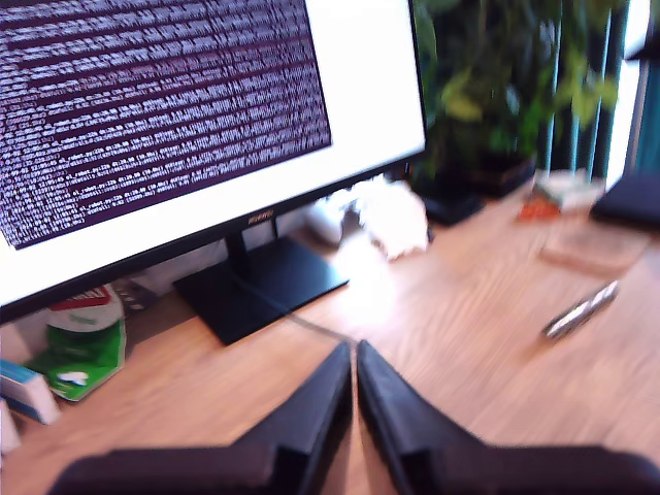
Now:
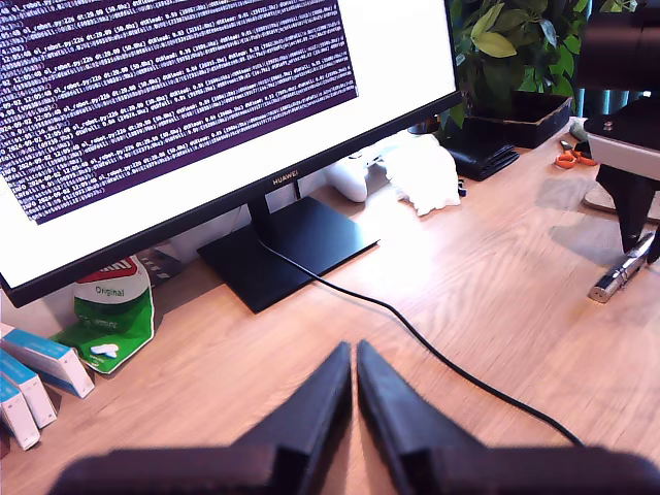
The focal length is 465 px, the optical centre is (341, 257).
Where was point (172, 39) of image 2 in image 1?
[160, 86]
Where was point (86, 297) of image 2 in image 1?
[58, 325]
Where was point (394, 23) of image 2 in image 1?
[368, 82]
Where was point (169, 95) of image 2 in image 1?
[154, 136]
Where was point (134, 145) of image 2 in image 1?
[116, 180]
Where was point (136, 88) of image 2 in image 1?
[123, 128]
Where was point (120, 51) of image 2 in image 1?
[110, 94]
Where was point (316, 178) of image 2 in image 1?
[294, 220]
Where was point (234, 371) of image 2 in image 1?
[199, 402]
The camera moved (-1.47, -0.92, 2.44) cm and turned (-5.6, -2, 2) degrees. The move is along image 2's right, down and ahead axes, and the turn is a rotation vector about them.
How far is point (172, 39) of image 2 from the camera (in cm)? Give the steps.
Same point in image 1: (160, 86)
Lens distortion: small
Without the rotation = (160, 86) rotated by (5.6, 2, -2) degrees = (165, 42)
Parallax in x = 165 - 172 = -7 px, too small to triangulate
Depth ≈ 41.7 cm
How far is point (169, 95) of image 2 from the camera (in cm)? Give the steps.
Same point in image 1: (154, 136)
Lens distortion: small
Without the rotation = (154, 136) rotated by (5.6, 2, -2) degrees = (162, 95)
Parallax in x = 162 - 169 = -7 px, too small to triangulate
Depth ≈ 42.9 cm
